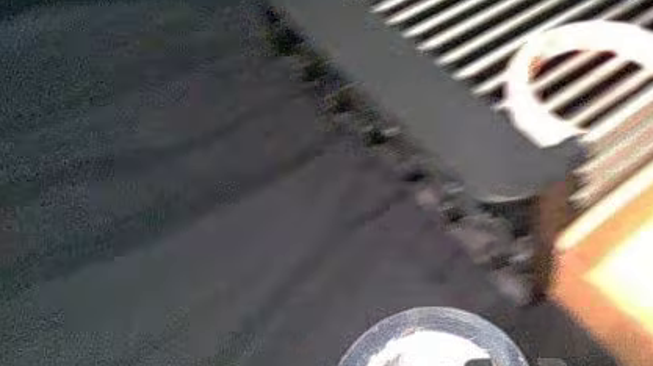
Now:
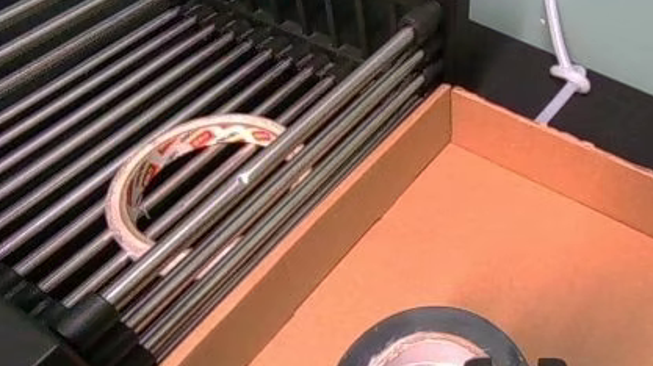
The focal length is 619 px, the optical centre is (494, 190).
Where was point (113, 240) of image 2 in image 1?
[505, 113]
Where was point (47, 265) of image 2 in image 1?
hidden
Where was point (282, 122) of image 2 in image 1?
[652, 42]
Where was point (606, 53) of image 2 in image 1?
out of view
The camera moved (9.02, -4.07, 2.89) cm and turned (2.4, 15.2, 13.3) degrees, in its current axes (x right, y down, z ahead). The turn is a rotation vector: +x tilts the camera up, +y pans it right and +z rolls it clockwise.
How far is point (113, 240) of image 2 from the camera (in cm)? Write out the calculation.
In image 1: (505, 113)
Lens distortion: small
With the camera's turn undone = (505, 113) rotated by (-2.4, -15.2, -13.3) degrees = (324, 156)
Shift in x = 324 - 113 = 211 px
Pixels from centre = 324 - 494 = -170 px
Depth = (focal length * move right - pixels from centre * move ahead) / shift = (619 * 9.02 - (-170) * 2.89) / 211 = (5583.38 - (-491.3)) / 211 = 6074.68 / 211 = 28.8 cm
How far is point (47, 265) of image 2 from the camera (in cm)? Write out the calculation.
In image 1: hidden, so can't triangulate
Estimated depth ~ 27.5 cm
